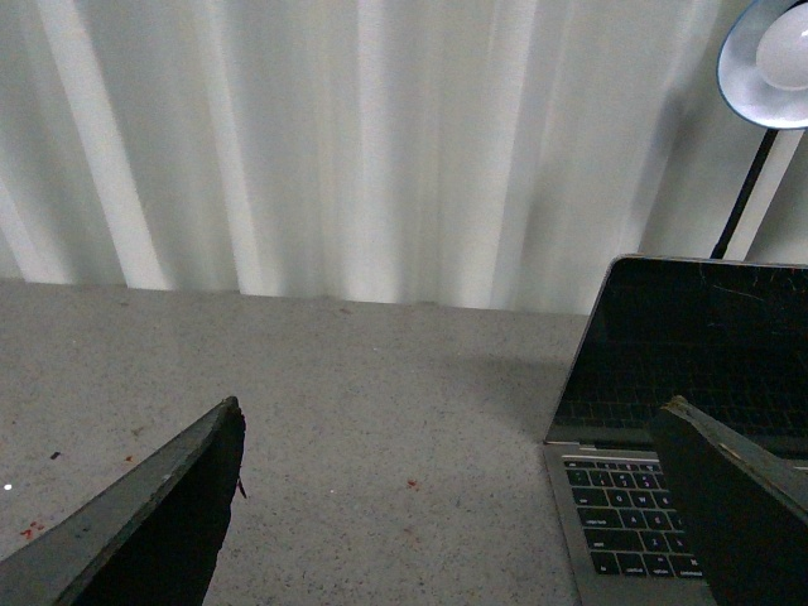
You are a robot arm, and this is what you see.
Lining my fingers up with the laptop takes a sideways move of 217 mm to the right.
Along where the gripper points, the separation between its tips and the laptop is 230 mm.
